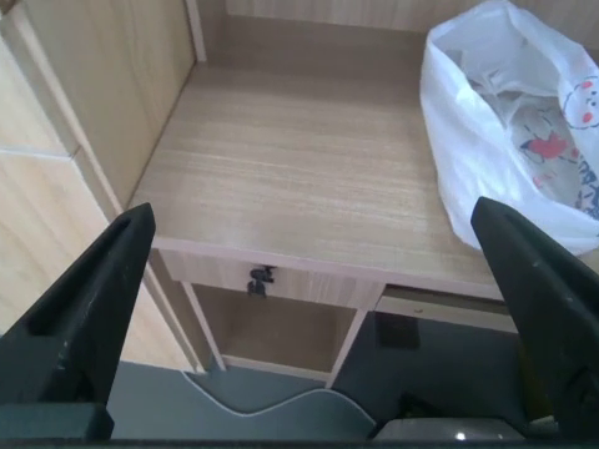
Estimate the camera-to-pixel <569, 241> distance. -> 39.5 centimetres.
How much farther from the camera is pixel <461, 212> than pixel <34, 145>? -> 8.6 centimetres.
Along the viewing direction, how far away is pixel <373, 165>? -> 52.2 centimetres.
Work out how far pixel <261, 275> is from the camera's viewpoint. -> 47.9 centimetres.
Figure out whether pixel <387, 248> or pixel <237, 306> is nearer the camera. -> Pixel <387, 248>.
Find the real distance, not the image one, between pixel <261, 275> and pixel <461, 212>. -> 22.6 centimetres.
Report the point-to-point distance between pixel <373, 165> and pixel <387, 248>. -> 12.2 centimetres.
